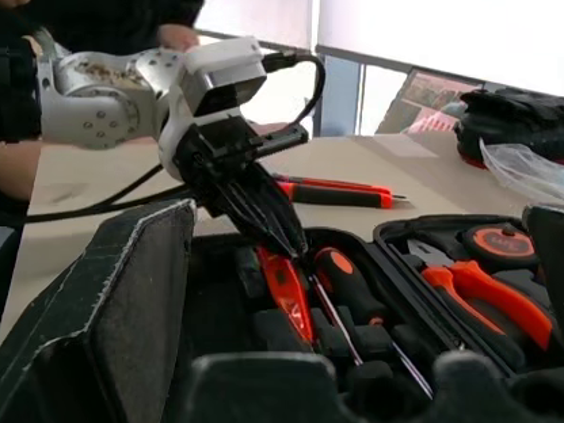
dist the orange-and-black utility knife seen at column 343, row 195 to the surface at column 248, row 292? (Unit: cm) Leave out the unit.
21.5

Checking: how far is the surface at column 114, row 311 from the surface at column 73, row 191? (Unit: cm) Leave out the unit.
48.3

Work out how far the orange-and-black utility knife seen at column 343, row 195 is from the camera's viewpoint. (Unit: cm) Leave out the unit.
51.4

